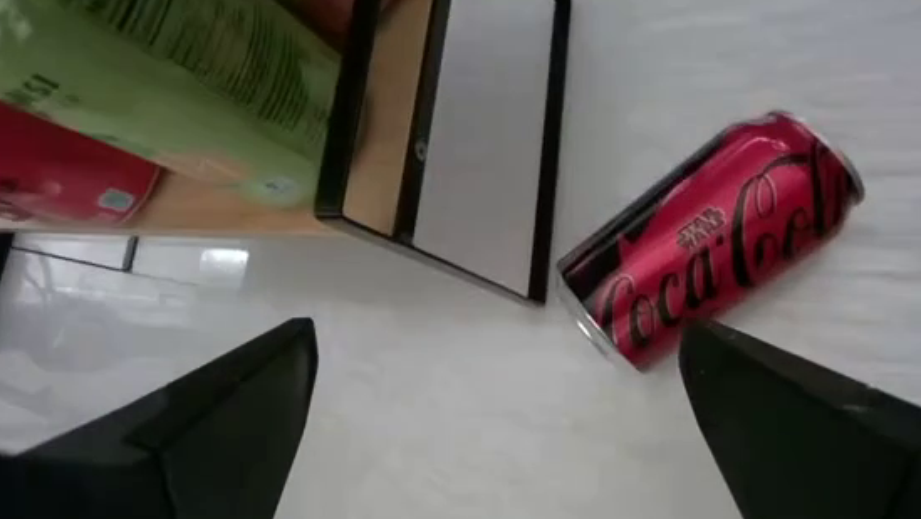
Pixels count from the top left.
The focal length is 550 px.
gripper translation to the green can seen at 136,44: Left: 9 cm; up: 6 cm; forward: 5 cm
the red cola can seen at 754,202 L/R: Right
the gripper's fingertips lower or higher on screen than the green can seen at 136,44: Lower
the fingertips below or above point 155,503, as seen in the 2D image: Above
